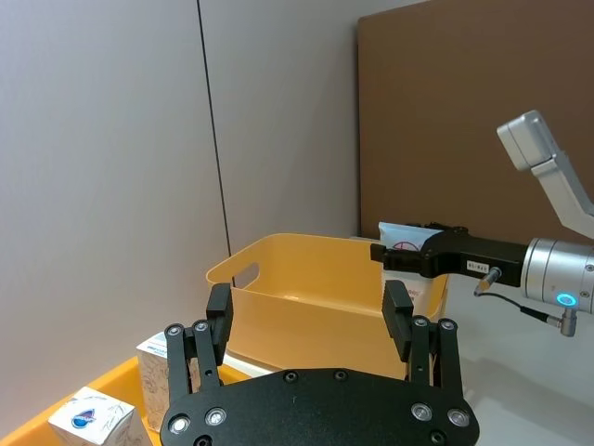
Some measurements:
1. From the camera's point of view, is point [509, 404] or the blue-red logo @ [81, 421] farther away?
Looks like point [509, 404].
2. Is the distance from the camera to point [162, 94] smaller than the distance from the camera to point [19, 282]? Reply YES or NO.
NO.
3. Under 0.59 metres from the camera, point [431, 268]? Reply YES or NO.
YES.
